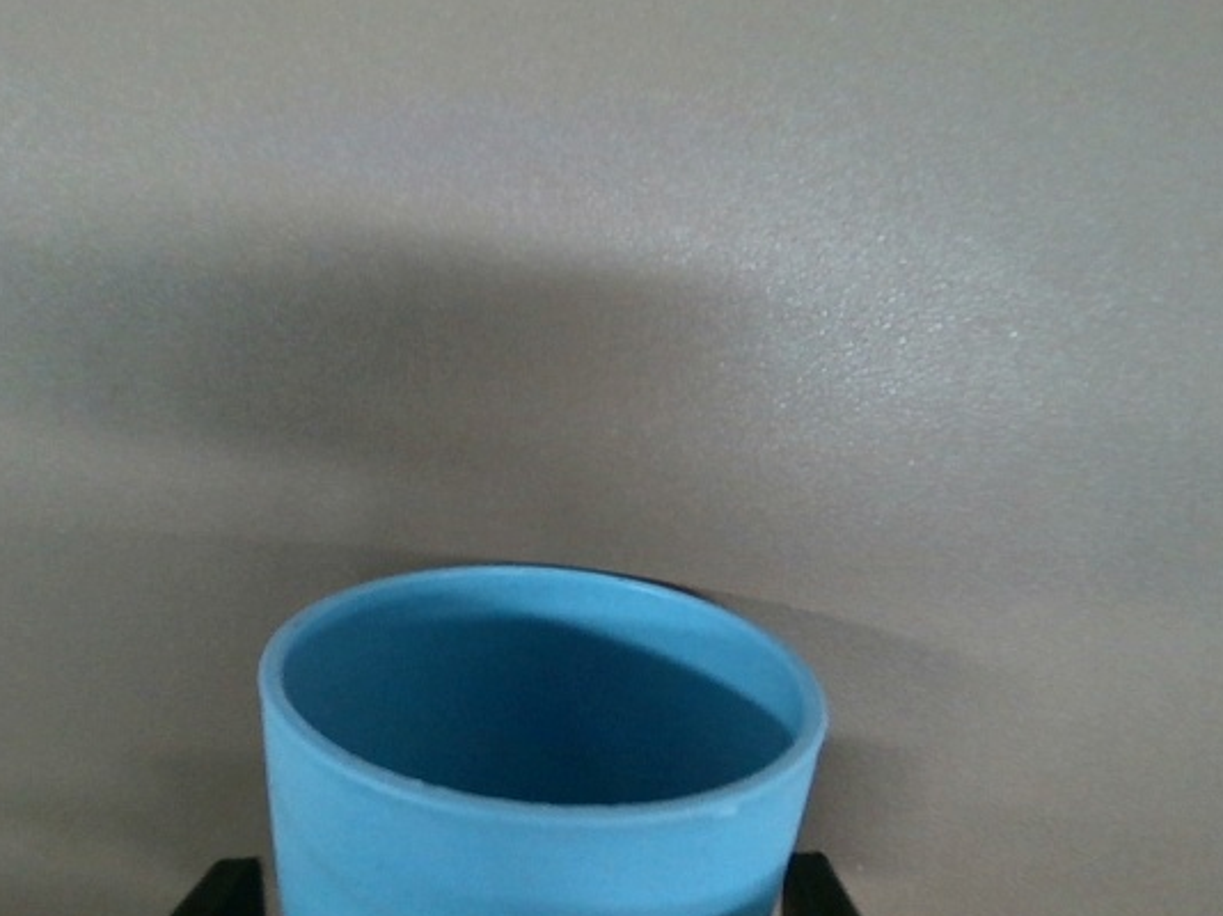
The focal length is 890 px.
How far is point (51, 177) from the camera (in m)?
0.144
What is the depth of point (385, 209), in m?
0.143
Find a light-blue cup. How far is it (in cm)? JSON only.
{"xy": [539, 772], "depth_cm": 16.7}
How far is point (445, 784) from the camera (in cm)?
16.4
